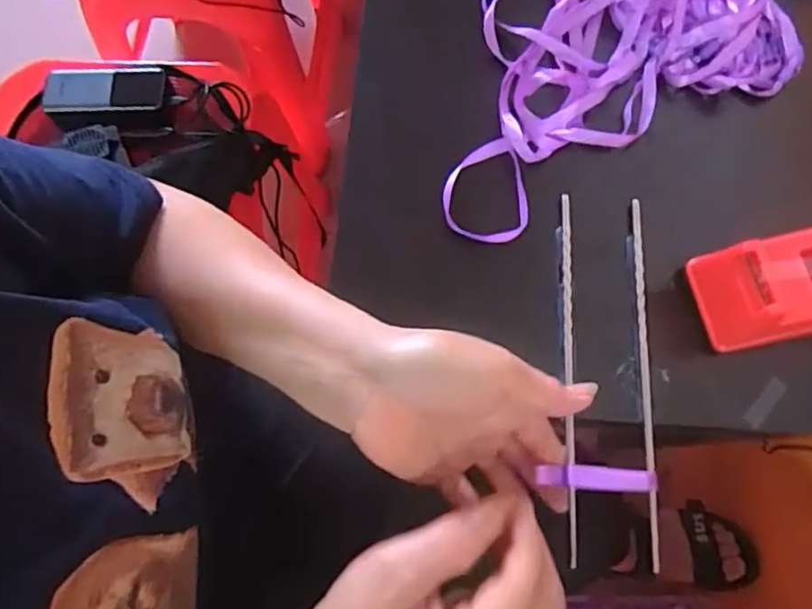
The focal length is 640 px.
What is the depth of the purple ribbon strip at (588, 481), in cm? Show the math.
Opposite edges: (535, 475), (656, 482)
Actual size ≈ 7.0 cm
Size in pixels = √((656 - 535)² + (482 - 475)²) = 121 px
Depth = focal length × actual size / size in pixels = 640 × 7.0 / 121 = 37.0 cm
